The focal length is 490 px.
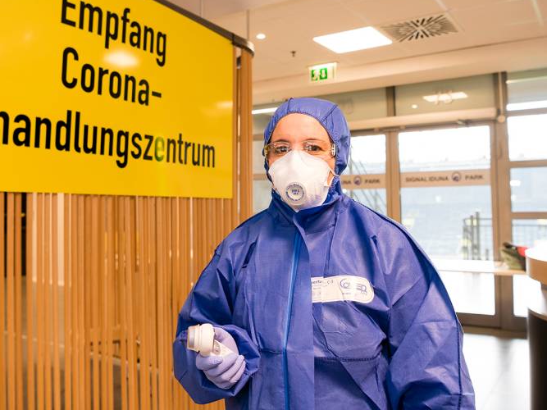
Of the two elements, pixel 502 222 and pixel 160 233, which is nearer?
pixel 160 233

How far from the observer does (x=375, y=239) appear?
1264mm

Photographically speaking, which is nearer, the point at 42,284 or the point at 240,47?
the point at 42,284

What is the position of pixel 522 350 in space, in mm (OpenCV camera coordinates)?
(2627, 1535, 5382)

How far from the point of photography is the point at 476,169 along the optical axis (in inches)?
250

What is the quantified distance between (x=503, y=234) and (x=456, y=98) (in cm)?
181

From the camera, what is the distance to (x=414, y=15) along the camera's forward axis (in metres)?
4.65

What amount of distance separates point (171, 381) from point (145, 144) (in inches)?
52.8

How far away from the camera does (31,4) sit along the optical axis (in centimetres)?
198

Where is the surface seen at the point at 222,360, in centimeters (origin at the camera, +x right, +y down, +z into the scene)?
(-12, 36, 113)

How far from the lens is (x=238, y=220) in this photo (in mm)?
3371

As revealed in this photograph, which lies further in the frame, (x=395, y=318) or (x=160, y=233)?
(x=160, y=233)

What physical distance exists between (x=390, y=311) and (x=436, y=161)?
229 inches

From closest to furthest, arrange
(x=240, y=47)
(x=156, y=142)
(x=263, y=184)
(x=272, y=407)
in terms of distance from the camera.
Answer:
(x=272, y=407)
(x=156, y=142)
(x=240, y=47)
(x=263, y=184)

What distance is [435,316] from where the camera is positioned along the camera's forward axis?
3.91 ft

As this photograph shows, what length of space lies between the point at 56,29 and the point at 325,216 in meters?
1.56

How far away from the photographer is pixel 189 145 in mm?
2878

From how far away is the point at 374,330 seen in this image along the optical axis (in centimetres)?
120

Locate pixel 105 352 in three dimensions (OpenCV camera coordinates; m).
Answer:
(-0.82, 0.71, 2.34)

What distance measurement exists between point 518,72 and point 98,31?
5362mm

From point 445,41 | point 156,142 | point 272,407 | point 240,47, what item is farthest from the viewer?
point 445,41

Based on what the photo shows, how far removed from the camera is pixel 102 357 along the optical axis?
7.74ft

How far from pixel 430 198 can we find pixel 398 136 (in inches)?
37.9
